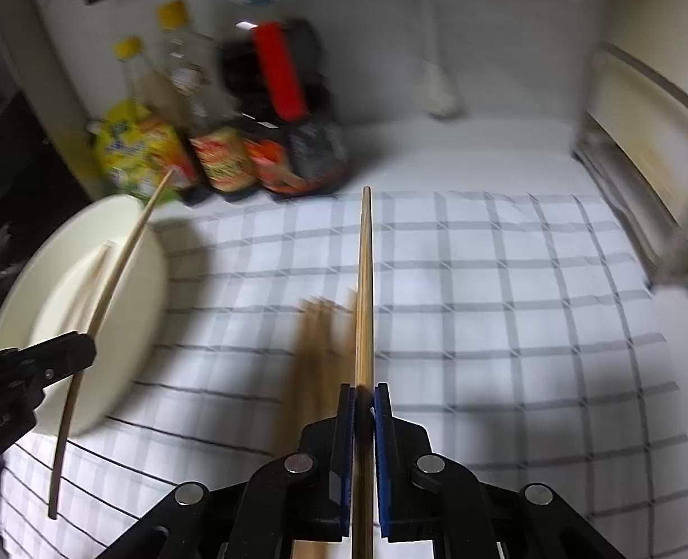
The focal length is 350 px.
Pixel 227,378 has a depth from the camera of 25.1 centimeters.
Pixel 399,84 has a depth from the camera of 34.7 centimeters.
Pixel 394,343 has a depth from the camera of 24.3 centimeters.
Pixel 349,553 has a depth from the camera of 15.6 centimeters.
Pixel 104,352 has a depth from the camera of 22.3 centimeters.
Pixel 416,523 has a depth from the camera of 5.9 centimeters.
